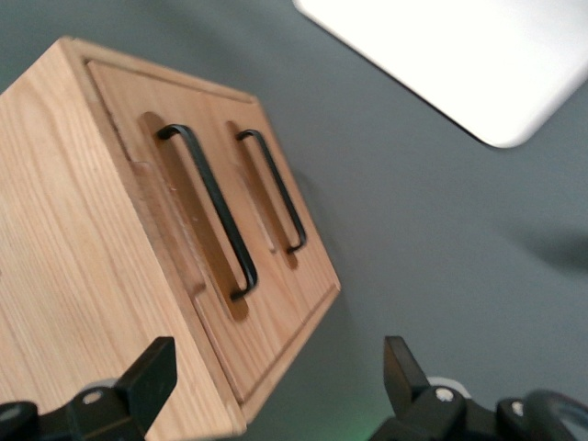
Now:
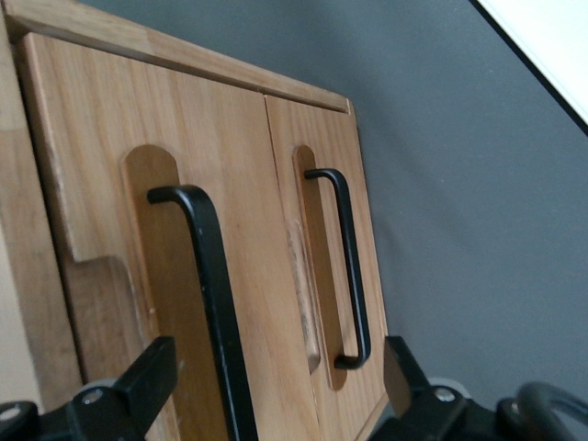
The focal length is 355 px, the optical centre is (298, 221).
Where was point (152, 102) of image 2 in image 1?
[145, 93]
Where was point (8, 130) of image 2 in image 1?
[94, 102]
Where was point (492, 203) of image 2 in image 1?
[360, 137]
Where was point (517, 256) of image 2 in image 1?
[384, 165]
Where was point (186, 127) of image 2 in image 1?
[164, 106]
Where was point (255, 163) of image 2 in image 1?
[205, 128]
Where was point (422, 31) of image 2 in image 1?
[287, 43]
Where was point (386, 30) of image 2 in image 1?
[265, 48]
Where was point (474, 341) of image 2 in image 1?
[378, 231]
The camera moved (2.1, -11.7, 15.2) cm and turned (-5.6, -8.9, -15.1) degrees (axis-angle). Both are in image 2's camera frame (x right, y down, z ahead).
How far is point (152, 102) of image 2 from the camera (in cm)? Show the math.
Match in image 1: (145, 93)
Lens distortion: small
With the camera's turn undone = (145, 93) rotated by (5.6, 8.9, 15.1) degrees = (243, 31)
Shift in x = 243 - 152 = 91 px
Pixels from centre = 243 - 298 = -55 px
Depth = (focal length * move right - pixels from centre * move ahead) / shift = (355 * 2.1 - (-55) * 15.2) / 91 = (745.5 - (-836)) / 91 = 1581.5 / 91 = 17.4 cm
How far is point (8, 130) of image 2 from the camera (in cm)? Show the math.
Match in image 1: (94, 102)
Lens distortion: small
With the camera's turn undone = (94, 102) rotated by (5.6, 8.9, 15.1) degrees = (195, 30)
Shift in x = 195 - 8 = 187 px
Pixels from centre = 195 - 298 = -103 px
Depth = (focal length * move right - pixels from centre * move ahead) / shift = (355 * 2.1 - (-103) * 15.2) / 187 = (745.5 - (-1565.6)) / 187 = 2311.1 / 187 = 12.4 cm
